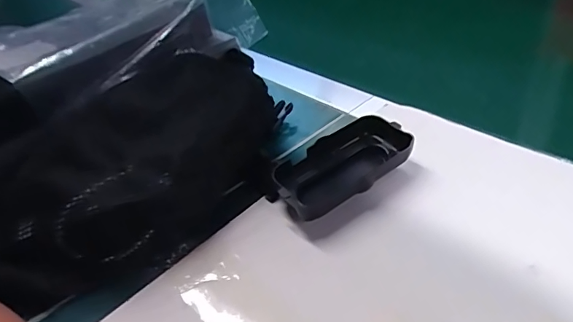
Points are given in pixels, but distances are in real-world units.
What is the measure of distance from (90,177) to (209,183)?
84mm

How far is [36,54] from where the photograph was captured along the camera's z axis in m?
0.398

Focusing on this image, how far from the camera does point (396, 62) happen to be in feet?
3.183

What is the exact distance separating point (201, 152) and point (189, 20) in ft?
0.555

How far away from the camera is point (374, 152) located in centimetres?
36.8

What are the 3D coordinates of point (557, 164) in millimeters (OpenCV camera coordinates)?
(201, 2, 337)

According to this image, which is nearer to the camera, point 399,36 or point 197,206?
point 197,206

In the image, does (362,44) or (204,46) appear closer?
(204,46)

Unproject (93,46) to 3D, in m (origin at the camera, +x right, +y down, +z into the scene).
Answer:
(-0.170, -0.101, 0.399)

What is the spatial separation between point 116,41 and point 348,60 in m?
0.650

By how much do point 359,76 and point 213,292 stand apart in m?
0.792

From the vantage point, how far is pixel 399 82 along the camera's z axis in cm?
102.3

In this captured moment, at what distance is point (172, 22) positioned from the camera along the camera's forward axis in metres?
0.441

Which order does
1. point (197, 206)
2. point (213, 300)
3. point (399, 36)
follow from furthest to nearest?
point (399, 36) → point (197, 206) → point (213, 300)

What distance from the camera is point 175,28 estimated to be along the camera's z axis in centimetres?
43.5

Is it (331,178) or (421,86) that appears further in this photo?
(421,86)

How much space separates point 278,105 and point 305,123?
0.114 ft

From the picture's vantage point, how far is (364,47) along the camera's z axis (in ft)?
3.120

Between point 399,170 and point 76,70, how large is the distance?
28.5 cm

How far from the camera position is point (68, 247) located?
31.3 centimetres

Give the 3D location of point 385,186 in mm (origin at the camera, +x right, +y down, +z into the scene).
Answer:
(74, 19, 339)

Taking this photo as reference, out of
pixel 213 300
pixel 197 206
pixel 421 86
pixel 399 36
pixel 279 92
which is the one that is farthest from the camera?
pixel 421 86

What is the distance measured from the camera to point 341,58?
986 mm
